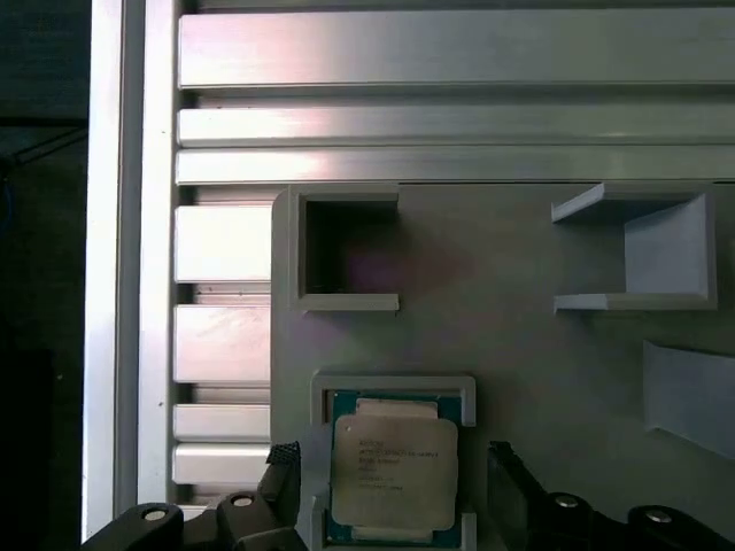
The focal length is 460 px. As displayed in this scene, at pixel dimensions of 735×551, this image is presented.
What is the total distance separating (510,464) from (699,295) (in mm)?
74

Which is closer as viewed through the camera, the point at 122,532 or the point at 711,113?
the point at 122,532

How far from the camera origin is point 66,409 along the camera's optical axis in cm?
101.5

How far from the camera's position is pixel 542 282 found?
0.172 m

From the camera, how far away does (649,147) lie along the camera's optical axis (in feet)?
0.589

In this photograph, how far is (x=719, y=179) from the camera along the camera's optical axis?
178mm

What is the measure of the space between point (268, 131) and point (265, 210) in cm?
3.3

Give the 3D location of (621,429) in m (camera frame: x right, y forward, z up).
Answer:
(0.096, 0.169, -0.056)

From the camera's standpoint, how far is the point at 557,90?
0.183 metres

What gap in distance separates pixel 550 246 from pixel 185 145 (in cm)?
15.1

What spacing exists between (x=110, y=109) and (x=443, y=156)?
137 millimetres

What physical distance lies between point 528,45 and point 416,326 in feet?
0.400

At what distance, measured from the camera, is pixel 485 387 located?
171 mm

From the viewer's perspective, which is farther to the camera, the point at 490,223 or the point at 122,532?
the point at 490,223

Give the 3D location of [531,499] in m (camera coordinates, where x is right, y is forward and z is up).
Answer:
(0.040, 0.108, -0.053)

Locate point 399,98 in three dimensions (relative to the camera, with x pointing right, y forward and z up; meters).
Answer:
(0.014, 0.185, 0.074)

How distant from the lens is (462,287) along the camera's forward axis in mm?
173

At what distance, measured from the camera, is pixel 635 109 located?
0.181 m

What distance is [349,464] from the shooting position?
0.155 m

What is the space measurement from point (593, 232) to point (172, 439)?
0.184 meters

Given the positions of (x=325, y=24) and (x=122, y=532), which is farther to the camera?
(x=325, y=24)
